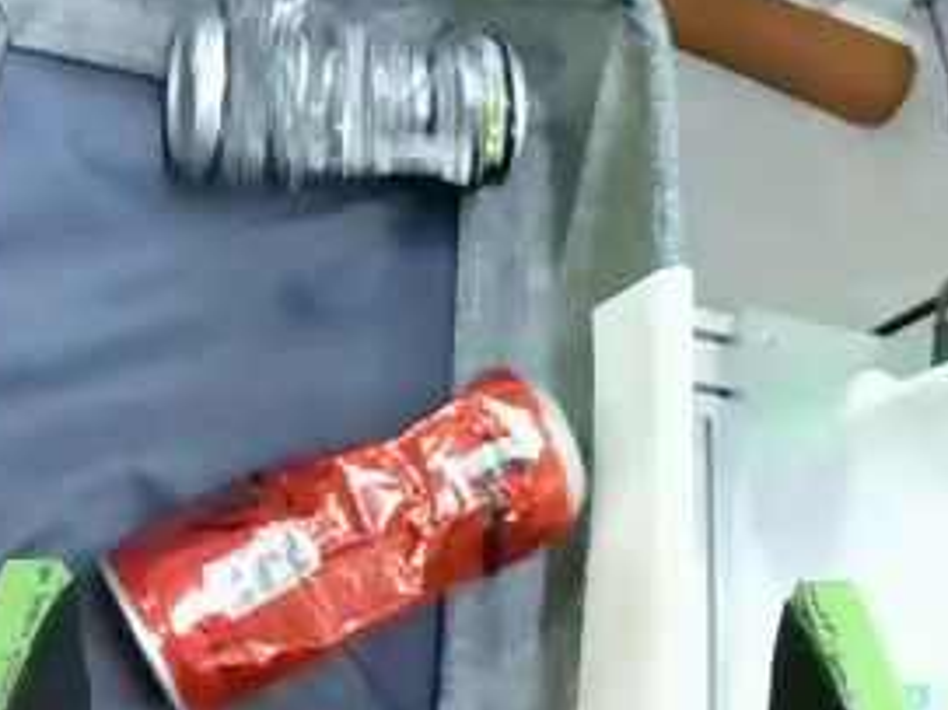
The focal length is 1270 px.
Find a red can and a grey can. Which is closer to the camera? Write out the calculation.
Red can: pixel (344, 543), depth ≈ 32.6 cm
Grey can: pixel (344, 99), depth ≈ 41.7 cm
Compare the depths: 32.6 < 41.7
Closer to the camera: red can
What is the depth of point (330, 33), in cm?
41.7
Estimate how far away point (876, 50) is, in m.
1.849
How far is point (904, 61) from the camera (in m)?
1.877
